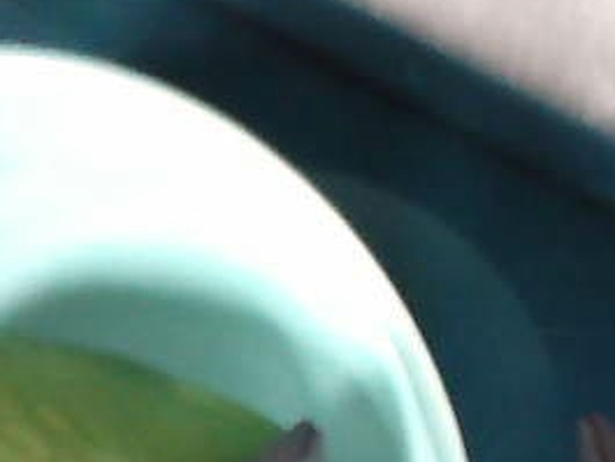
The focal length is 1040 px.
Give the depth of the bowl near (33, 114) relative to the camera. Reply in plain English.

Seen from the camera, the bowl near (33, 114) lies at a depth of 135 millimetres.

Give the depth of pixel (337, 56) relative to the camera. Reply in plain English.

Seen from the camera, pixel (337, 56) lies at a depth of 176 millimetres.

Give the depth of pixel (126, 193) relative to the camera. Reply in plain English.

Seen from the camera, pixel (126, 193) lies at a depth of 148 millimetres.

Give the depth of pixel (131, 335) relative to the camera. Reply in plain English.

Seen from the camera, pixel (131, 335) lies at a depth of 155 millimetres.

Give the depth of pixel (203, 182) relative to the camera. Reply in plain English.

Seen from the camera, pixel (203, 182) lies at a depth of 136 millimetres.

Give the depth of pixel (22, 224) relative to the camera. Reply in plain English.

Seen from the camera, pixel (22, 224) lies at a depth of 154 millimetres.

